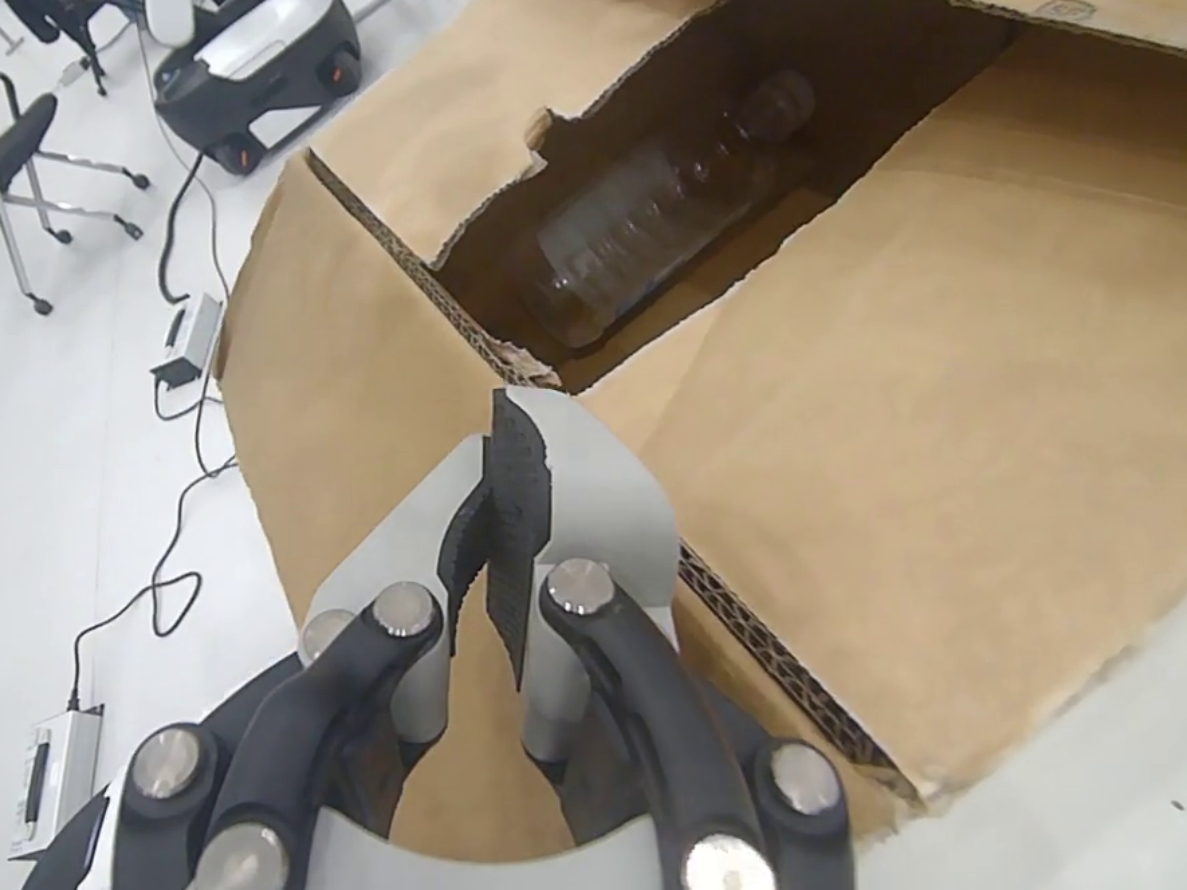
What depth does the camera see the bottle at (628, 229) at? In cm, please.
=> ~34.3cm
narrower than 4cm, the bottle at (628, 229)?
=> No
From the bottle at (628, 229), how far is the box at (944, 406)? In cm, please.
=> ~24.8cm
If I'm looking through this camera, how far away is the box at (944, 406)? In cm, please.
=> ~11.9cm
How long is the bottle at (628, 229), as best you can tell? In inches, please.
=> ~6.9in
